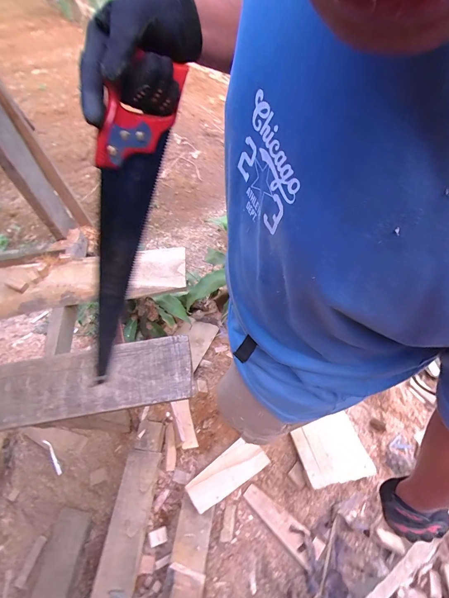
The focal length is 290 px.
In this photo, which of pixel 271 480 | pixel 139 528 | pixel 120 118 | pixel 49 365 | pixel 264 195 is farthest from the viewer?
pixel 271 480

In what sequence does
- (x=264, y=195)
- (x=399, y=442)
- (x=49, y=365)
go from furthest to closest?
1. (x=399, y=442)
2. (x=49, y=365)
3. (x=264, y=195)

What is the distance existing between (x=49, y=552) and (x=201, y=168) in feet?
8.878

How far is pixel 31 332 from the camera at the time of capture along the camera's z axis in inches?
76.28

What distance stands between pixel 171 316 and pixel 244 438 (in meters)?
0.862

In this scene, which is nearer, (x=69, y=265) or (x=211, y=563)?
(x=69, y=265)

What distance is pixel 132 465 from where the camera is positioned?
1.079 meters

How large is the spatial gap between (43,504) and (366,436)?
1346 mm

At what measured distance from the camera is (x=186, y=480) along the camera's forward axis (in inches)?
43.62

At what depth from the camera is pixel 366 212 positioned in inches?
7.14

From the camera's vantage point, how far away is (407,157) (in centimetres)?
15.7

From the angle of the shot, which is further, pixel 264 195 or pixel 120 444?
pixel 120 444

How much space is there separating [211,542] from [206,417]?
0.414 meters

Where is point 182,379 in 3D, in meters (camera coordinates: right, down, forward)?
(-0.101, 0.192, 0.696)

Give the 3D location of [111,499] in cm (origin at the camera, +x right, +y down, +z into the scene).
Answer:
(-41.8, 74.4, 108.4)

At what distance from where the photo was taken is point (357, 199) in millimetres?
183

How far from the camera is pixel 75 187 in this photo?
2519 millimetres

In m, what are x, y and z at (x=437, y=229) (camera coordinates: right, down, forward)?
(0.116, -0.038, 0.159)

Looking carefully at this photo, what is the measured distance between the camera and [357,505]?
1.114 m

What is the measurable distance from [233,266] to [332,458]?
1057 millimetres

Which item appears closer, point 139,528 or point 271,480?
point 139,528

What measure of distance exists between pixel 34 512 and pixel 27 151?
129.7 centimetres

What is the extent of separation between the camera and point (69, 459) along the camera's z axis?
1.211 meters
